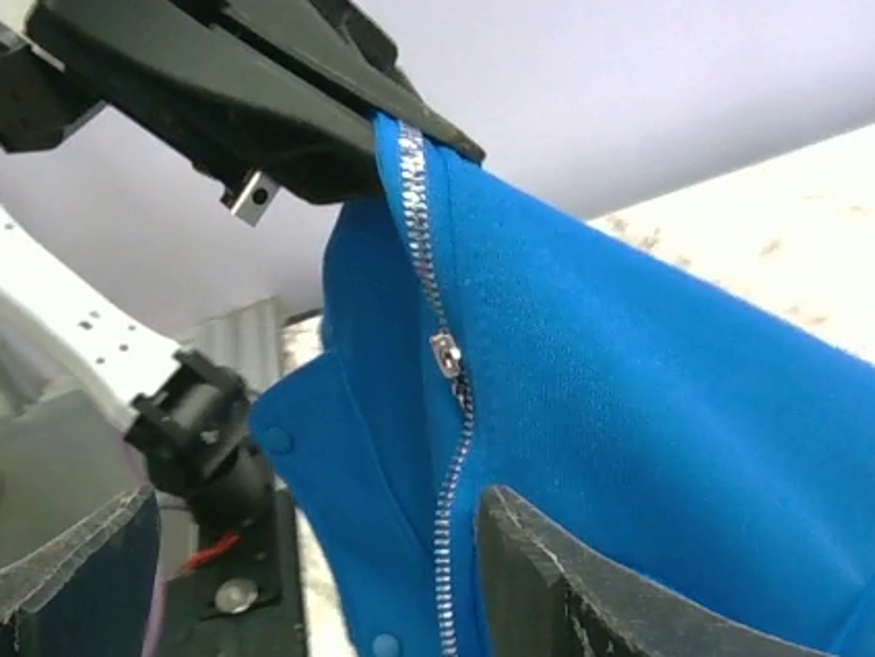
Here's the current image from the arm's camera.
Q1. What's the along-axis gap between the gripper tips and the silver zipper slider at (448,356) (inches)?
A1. Approx. 1.9 in.

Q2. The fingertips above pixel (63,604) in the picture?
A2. Yes.

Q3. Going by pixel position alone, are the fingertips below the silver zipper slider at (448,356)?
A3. Yes.

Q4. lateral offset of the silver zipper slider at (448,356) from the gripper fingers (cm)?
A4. 3.0 cm right, approximately.

